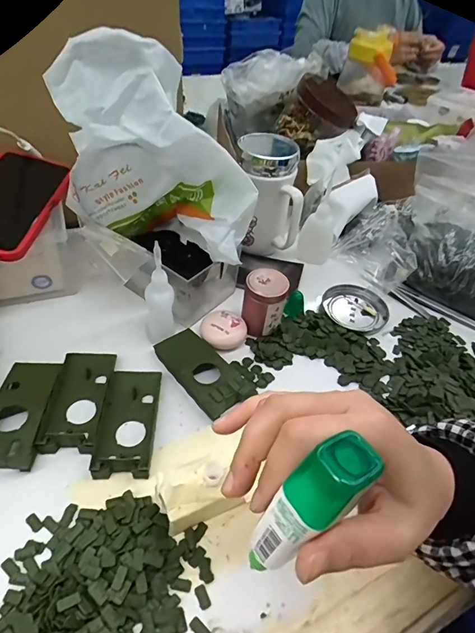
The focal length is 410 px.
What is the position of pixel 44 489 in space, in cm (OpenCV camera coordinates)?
(-15.2, 13.6, 32.0)

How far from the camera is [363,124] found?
0.61 metres

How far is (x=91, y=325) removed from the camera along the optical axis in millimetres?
442

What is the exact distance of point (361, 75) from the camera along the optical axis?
0.94 meters

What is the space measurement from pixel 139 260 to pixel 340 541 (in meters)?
0.34

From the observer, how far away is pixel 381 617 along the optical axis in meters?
0.28

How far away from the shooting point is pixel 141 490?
323mm

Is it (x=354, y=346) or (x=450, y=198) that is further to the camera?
(x=450, y=198)

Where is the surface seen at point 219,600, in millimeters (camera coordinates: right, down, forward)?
(-12, 195, 280)

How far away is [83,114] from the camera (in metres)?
0.32

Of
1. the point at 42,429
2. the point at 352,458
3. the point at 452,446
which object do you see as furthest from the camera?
the point at 42,429

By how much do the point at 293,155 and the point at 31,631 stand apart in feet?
1.59

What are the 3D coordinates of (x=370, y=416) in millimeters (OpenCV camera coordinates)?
(63, 48, 194)

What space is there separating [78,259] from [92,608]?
13.25 inches

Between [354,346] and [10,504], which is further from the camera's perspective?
[354,346]

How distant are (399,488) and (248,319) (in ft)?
0.89

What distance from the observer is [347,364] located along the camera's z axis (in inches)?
16.96

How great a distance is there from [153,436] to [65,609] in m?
0.14

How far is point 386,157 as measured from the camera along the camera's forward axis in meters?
0.64

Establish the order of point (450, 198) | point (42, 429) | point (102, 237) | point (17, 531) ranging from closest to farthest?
point (17, 531)
point (42, 429)
point (102, 237)
point (450, 198)

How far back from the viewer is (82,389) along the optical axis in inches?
15.01

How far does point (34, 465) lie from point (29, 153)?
13.75 inches

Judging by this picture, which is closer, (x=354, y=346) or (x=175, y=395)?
(x=175, y=395)
